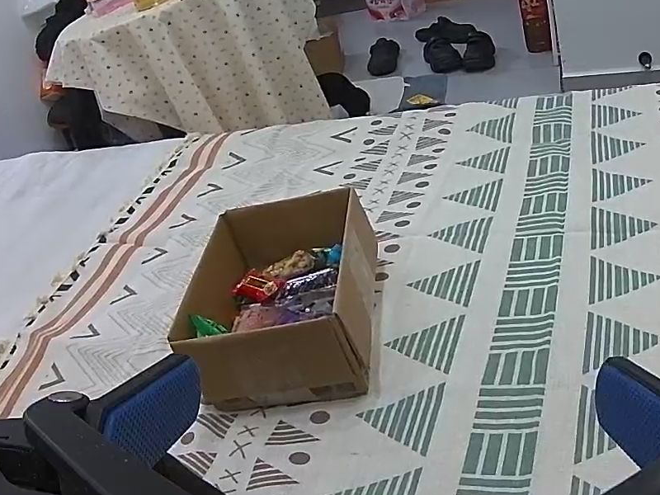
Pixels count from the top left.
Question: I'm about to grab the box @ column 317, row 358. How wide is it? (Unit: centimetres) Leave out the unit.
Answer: 18.2

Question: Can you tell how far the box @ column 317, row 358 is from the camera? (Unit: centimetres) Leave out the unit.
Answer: 48.6

